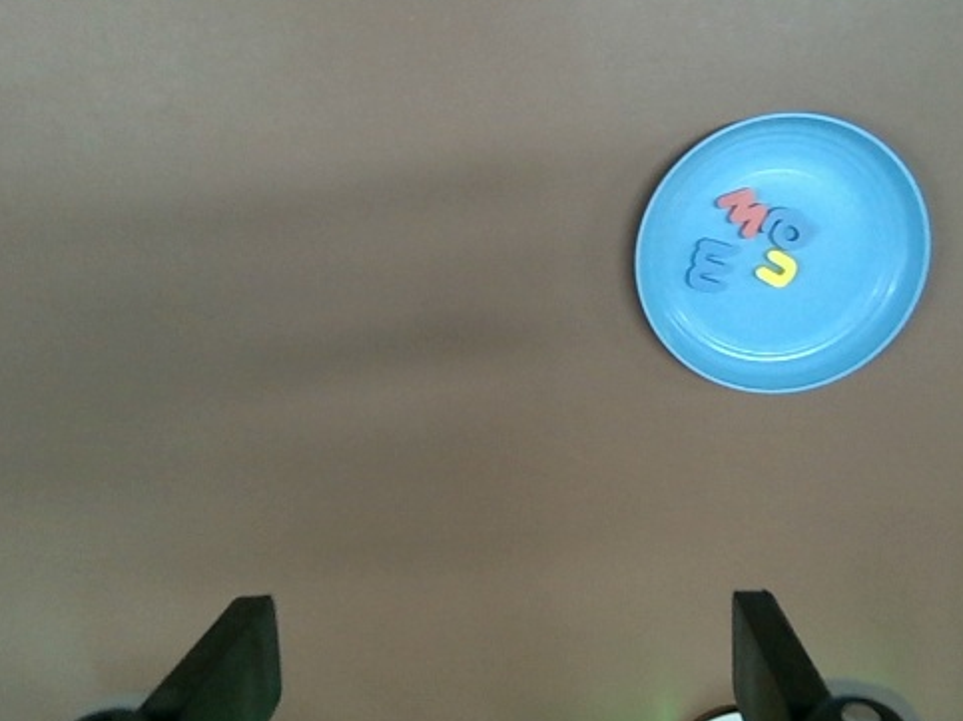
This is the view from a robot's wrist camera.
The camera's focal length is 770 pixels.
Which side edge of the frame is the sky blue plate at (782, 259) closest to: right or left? right
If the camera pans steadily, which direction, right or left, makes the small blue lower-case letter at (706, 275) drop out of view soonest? left
